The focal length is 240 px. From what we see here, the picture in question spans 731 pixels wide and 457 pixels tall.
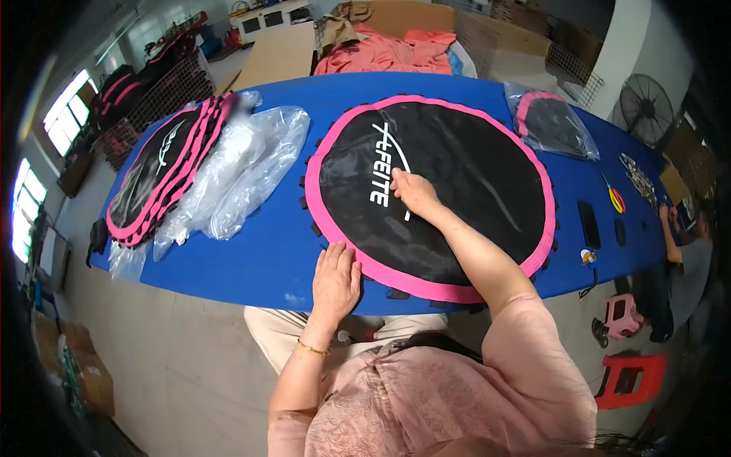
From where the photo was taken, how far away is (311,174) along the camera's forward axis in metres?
0.598

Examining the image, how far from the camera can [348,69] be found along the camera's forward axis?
138.1 cm

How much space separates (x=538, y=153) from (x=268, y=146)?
0.879 m

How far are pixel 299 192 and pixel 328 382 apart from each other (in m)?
0.466

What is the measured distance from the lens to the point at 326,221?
530 mm

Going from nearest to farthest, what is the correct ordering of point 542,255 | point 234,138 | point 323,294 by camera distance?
point 323,294, point 542,255, point 234,138

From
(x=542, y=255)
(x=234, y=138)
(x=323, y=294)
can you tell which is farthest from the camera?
(x=234, y=138)

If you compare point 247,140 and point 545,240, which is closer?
point 545,240

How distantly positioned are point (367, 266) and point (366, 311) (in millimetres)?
91

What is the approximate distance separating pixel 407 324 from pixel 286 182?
50.2 centimetres

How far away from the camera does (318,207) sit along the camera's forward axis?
54.7 centimetres

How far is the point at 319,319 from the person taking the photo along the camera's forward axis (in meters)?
0.394

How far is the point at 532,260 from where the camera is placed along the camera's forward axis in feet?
1.477

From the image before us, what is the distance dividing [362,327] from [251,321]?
59.8 cm

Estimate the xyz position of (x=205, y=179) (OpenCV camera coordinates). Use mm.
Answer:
(-450, -125, 500)

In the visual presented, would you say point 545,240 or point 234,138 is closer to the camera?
point 545,240

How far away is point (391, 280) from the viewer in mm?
460

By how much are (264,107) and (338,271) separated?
67.6cm

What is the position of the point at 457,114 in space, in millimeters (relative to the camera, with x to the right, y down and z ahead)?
(307, -412, 753)

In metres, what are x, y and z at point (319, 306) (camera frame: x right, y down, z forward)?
(-0.101, 0.147, 0.405)

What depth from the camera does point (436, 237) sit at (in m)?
0.514

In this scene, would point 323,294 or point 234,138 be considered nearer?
point 323,294

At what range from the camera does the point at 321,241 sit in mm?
508
